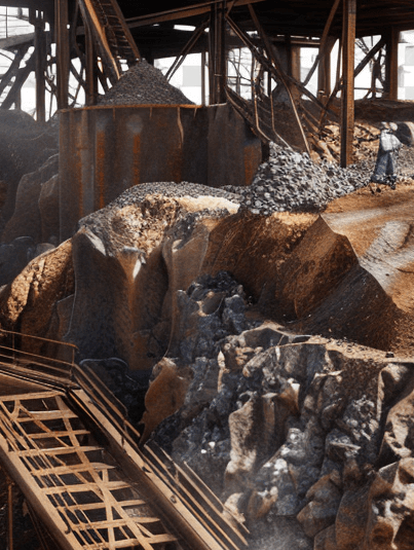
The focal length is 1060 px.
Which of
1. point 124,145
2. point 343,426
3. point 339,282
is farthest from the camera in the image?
point 124,145

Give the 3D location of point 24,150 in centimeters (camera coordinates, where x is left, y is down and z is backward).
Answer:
(590, -401, -3433)

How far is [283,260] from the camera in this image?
18822 millimetres

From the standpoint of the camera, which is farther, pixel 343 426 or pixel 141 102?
pixel 141 102

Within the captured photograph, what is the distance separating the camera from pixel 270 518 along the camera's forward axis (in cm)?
1491

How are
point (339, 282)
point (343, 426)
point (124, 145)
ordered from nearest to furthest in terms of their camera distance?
1. point (343, 426)
2. point (339, 282)
3. point (124, 145)

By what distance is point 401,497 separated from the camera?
44.5 feet

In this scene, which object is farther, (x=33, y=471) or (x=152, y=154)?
(x=152, y=154)

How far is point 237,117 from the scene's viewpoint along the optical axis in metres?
24.7

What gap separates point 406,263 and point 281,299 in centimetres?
240

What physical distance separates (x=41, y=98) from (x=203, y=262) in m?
18.5

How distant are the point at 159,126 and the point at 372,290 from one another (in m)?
9.58

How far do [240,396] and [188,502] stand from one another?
6.00 feet

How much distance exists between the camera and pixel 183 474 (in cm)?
1570

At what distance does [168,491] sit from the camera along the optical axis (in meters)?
15.8

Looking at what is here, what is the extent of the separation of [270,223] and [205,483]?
17.9 feet

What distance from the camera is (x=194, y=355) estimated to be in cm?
1833

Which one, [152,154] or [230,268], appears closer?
[230,268]

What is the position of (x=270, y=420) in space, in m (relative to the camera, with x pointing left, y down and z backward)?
(-0.94, 2.16, -15.75)

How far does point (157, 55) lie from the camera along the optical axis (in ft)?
132

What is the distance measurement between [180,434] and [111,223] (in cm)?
569

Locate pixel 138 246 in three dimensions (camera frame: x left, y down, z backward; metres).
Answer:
(1.38, -0.57, -21.24)

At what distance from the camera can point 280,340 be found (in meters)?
16.8
